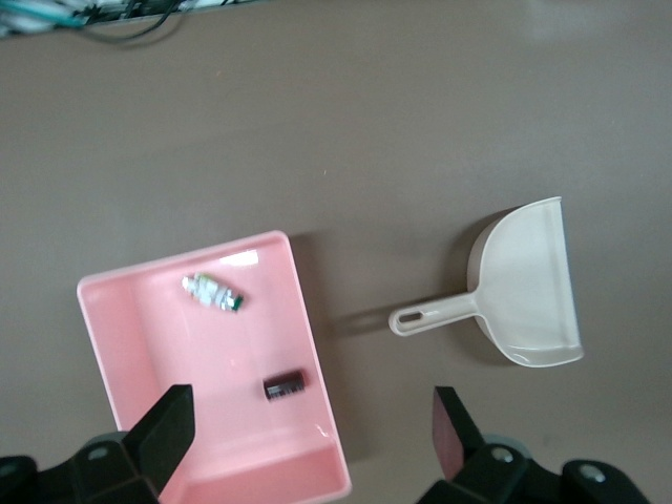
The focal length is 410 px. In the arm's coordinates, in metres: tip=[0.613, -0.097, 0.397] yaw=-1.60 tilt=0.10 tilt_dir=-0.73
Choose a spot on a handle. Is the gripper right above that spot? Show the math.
Handle: pixel (410, 320)
Going straight down, the gripper lands at: (313, 299)
Gap right in the picture ≈ 0.128 m
Gap up in the picture ≈ -0.028 m
Picture right, in the arm's axes = (cos(yaw), sin(yaw)) = (cos(-1.60), sin(-1.60)) = (-0.029, -1.000)
Picture up, in the arm's axes = (-sin(yaw), cos(yaw)) = (1.000, -0.029)
Move = gap right × picture right + gap up × picture up = 0.128 × (-0.029, -1.000) + (-0.028) × (1.000, -0.029) = (-0.032, -0.127) m
Target = tip + move = (0.613, -0.097) + (-0.032, -0.127) = (0.581, -0.224) m
Length of the move = √((-0.032)² + (-0.127)²) = 0.131 m
Lined up (within 0.02 m)? 0.131 ≥ 0.02, so no
